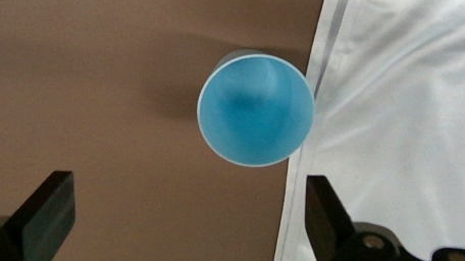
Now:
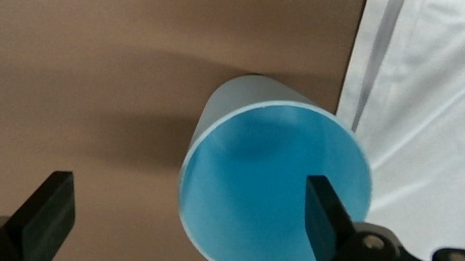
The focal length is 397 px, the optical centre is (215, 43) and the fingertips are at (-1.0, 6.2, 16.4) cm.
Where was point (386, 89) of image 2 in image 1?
[339, 59]
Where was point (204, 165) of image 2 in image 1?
[212, 103]
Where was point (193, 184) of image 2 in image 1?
[204, 112]
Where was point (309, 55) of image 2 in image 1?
[286, 35]
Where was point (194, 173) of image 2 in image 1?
[205, 106]
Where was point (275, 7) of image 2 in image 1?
[262, 2]
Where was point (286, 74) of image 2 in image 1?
[270, 48]
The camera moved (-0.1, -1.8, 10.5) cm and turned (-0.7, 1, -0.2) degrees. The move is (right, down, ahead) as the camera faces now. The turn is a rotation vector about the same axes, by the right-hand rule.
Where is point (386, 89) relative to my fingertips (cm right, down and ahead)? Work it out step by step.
Match in image 1: (339, 59)
Lens distortion: small
With the camera's turn undone = (339, 59) rotated by (0.7, -1, 0.2) degrees = (331, 54)
Shift in x = 331 - 386 = -55 px
Pixels from centre = 331 - 215 = 116 px
Depth = (focal length * move right - pixels from centre * move ahead) / shift = (397 * (-0.1) - 116 * 10.5) / (-55) = (-39.7 - 1218) / (-55) = -1257.7 / (-55) = 22.9 cm
Right of the camera = (x - centre x) * depth / focal length = (386 - 215) * 22.9 / 397 = 9.9 cm
Down from the camera = (y - centre y) * depth / focal length = (89 - 43) * 22.9 / 397 = 2.7 cm
Offset = (right, down, depth) - fingertips = (9.9, 2.7, 22.9) - (-1.0, 6.2, 16.4) = (10.9, -3.5, 6.5) cm
Between the fingers? no
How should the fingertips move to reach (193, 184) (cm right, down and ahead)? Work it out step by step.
Match in image 1: (204, 112)
Lens distortion: small
With the camera's turn undone = (204, 112) rotated by (0.7, -1, 0.2) degrees = (197, 107)
Shift in y = 107 - 184 = -77 px
Pixels from centre = 107 - 43 = 64 px
Depth = (focal length * move down - pixels from centre * move ahead) / shift = (397 * (-1.8) - 64 * 10.5) / (-77) = (-714.6 - 672) / (-77) = -1386.6 / (-77) = 18.0 cm
Right of the camera = (x - centre x) * depth / focal length = (193 - 215) * 18.0 / 397 = -1.0 cm
Down from the camera = (y - centre y) * depth / focal length = (184 - 43) * 18.0 / 397 = 6.4 cm
Offset = (right, down, depth) - fingertips = (-1.0, 6.4, 18.0) - (-1.0, 6.2, 16.4) = (0.0, 0.2, 1.6) cm
Between the fingers? no
